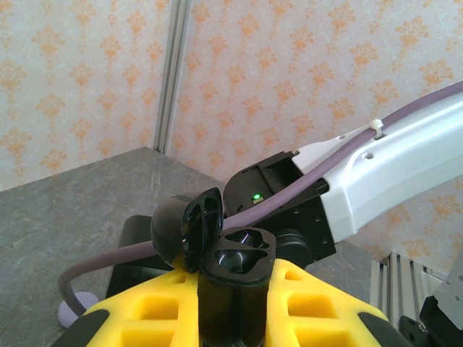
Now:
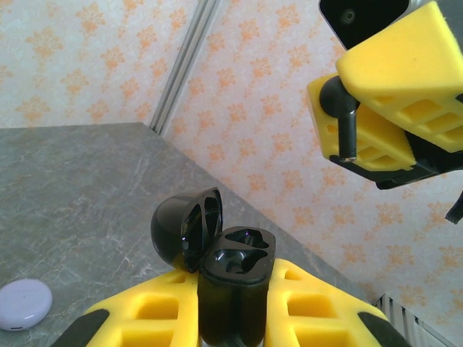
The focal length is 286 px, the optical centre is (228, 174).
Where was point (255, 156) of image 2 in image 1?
[250, 153]
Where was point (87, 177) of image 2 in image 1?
[108, 205]
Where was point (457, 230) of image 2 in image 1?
[441, 180]
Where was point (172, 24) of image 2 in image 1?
[150, 56]
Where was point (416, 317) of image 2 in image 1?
[424, 267]
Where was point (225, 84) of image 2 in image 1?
[209, 96]
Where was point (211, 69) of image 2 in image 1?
[194, 85]
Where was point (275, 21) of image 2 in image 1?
[238, 31]
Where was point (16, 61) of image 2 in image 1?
[32, 126]
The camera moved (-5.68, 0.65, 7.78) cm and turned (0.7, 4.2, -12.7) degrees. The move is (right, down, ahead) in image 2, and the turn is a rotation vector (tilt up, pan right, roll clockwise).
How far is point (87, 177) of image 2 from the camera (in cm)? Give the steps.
Same point in image 1: (108, 205)
Lens distortion: small
Without the rotation = (108, 205) rotated by (-0.7, -4.2, 12.7) degrees = (78, 179)
Shift in x = 78 - 87 = -9 px, too small to triangulate
Depth ≈ 49.7 cm
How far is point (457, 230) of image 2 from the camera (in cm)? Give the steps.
Same point in image 1: (441, 180)
Lens distortion: small
Without the rotation = (441, 180) rotated by (-0.7, -4.2, 12.7) degrees = (404, 225)
Shift in x = 404 - 457 = -53 px
Pixels from centre = 404 - 228 = 176 px
Depth = (focal length * move right - pixels from centre * move ahead) / shift = (286 * (-5.68) - 176 * 7.78) / (-53) = (-1624.48 - 1369.28) / (-53) = -2993.76 / (-53) = 56.5 cm
